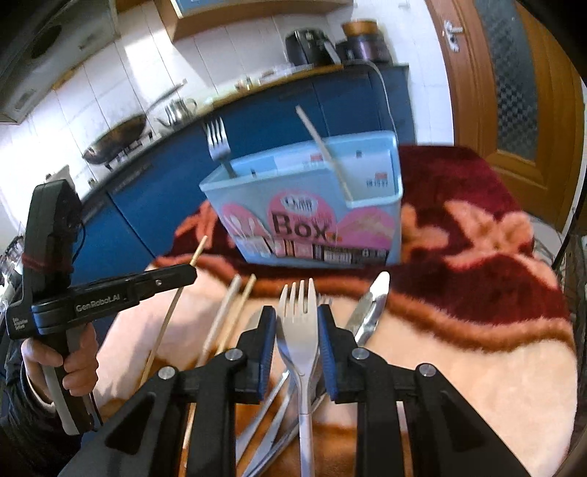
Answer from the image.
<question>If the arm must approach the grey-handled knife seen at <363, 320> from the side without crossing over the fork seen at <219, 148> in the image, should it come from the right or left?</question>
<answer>right</answer>
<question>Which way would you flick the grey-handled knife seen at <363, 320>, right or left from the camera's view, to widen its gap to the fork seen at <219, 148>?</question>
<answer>right</answer>
